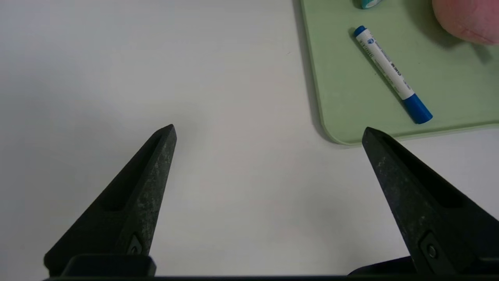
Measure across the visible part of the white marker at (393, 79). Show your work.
Physical size ≈ 14.3 cm
Opposite edges: (356, 29), (425, 122)
Size in pixels = √((425 - 356)² + (122 - 29)²) = 116 px
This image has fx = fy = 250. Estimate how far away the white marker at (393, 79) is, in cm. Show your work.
Distance = focal length · physical size / size in pixels = 250 · 14.3 / 116 = 30.8 cm
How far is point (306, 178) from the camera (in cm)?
29.3
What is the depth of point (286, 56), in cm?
30.7
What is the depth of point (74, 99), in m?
0.27
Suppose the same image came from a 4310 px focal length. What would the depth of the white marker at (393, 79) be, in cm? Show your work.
Distance = focal length · physical size / size in pixels = 4310 · 14.3 / 116 = 531.3 cm
